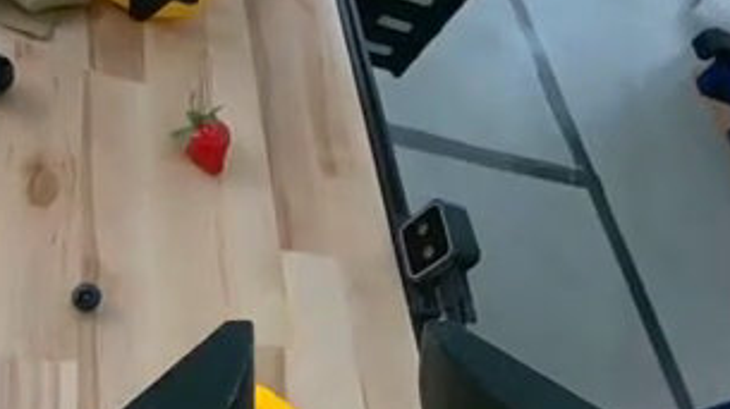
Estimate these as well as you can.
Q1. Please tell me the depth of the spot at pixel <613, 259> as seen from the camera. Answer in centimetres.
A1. Approximately 255 centimetres.

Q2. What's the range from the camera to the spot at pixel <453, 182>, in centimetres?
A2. Roughly 231 centimetres.

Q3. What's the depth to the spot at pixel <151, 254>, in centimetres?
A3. Estimated at 46 centimetres.

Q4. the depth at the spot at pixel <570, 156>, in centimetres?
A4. Depth: 276 centimetres.

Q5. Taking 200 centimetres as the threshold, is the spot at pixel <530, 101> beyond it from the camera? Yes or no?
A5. yes

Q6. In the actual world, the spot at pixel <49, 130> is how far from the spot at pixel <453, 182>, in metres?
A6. It comes to 1.90 metres.

